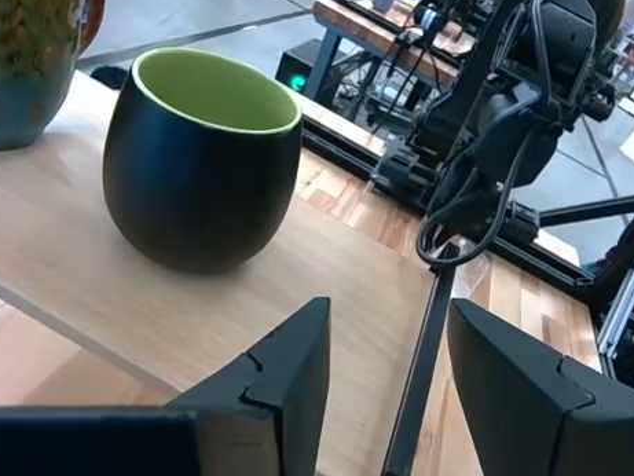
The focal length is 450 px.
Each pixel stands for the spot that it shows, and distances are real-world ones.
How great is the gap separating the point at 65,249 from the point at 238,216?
4.08 inches

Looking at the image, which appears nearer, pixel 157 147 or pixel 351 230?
pixel 157 147

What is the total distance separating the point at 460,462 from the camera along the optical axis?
412 mm

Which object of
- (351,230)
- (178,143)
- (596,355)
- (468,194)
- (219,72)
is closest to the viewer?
(178,143)

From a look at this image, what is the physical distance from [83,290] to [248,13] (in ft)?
14.587

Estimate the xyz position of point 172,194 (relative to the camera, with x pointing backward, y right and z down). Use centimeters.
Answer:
(-22.6, -7.0, -2.1)

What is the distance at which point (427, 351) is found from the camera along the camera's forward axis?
0.822 ft

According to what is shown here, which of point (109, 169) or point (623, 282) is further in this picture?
point (623, 282)

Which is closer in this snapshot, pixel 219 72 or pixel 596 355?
pixel 219 72

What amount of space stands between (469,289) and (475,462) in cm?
26.0

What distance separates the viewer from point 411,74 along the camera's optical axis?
5.477 ft

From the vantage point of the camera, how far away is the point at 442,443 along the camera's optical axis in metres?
0.422

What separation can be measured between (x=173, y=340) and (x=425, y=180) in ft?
1.837

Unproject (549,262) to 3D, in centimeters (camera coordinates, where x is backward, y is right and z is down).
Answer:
(-73.4, 40.1, 4.1)

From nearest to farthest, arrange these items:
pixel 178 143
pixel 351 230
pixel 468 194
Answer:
1. pixel 178 143
2. pixel 351 230
3. pixel 468 194

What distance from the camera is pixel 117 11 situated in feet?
10.360

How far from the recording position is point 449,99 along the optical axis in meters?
0.633

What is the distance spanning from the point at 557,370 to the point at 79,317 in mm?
230

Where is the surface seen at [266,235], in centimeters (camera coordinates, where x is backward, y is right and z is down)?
(-26.4, -2.9, -0.1)

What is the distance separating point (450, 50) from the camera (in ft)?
5.651

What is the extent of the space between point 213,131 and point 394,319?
17.8 centimetres

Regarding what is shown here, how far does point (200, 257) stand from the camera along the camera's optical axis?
25.7 centimetres

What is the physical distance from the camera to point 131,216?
244 millimetres
